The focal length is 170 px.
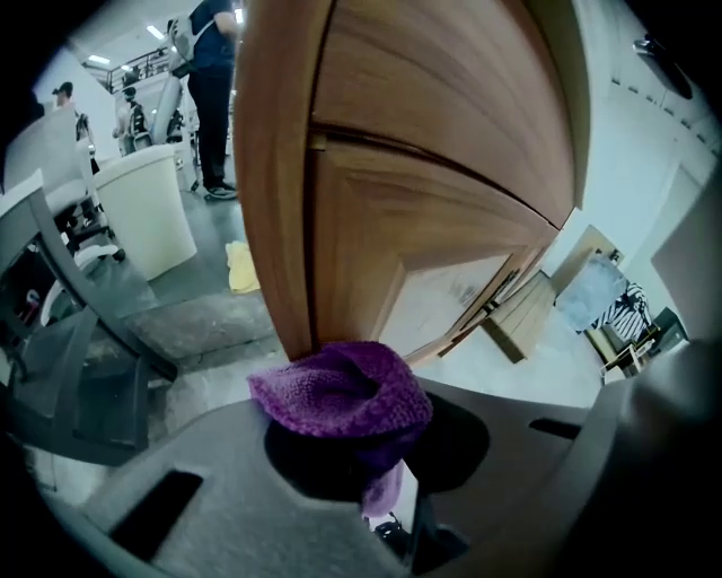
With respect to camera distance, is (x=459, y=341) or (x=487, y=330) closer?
(x=459, y=341)

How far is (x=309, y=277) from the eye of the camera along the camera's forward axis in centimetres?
6.7

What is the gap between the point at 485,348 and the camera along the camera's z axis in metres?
0.844

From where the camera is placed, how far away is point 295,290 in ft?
0.219

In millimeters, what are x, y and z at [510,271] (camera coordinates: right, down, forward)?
(214, -27, 213)

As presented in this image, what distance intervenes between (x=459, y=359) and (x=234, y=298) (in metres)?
0.988

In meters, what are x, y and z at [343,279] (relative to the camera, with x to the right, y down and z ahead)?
(-0.011, -0.005, 0.076)

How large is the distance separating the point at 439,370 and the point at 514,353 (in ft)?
1.685

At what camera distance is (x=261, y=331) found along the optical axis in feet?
1.971

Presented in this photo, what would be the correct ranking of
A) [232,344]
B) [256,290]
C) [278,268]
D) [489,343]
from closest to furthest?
[278,268]
[256,290]
[232,344]
[489,343]

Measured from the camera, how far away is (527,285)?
127.2 cm

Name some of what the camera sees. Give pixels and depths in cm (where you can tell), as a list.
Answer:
- white tub (135, 215)
- purple cloth (339, 388)
- wooden sink cabinet (429, 168)
- yellow rag (241, 269): 43.6 cm

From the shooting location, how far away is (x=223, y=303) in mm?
436

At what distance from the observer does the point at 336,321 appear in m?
0.094

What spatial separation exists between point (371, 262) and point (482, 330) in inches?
44.72

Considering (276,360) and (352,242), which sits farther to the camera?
(276,360)

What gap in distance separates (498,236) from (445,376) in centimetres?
77.1

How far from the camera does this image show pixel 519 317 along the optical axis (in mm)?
922
